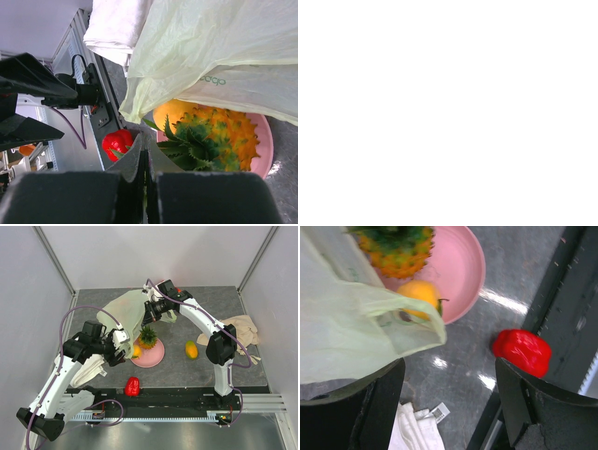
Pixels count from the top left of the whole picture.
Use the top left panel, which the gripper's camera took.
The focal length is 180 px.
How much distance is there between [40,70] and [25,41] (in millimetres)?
572

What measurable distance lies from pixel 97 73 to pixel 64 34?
0.279m

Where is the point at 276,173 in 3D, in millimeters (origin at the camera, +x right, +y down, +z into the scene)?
(186, 88, 262)

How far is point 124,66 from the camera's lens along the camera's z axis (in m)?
0.466

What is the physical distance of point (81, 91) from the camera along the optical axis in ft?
1.625

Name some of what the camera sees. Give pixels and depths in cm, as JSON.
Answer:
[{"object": "bag", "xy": [219, 51], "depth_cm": 22.1}]

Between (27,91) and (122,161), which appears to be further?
(27,91)

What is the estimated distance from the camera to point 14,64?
0.212 m

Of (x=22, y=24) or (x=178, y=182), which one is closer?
(x=178, y=182)

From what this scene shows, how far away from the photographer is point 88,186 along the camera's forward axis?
3.2 centimetres

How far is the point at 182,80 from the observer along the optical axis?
23.4cm

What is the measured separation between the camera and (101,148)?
1.814 ft

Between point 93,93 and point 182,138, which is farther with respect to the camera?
point 93,93

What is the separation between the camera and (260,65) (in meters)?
0.206

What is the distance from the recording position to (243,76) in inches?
8.49

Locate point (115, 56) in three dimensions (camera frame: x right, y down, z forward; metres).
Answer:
(-0.086, -0.144, 0.466)

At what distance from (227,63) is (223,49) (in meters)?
0.018

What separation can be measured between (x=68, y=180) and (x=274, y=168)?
312mm
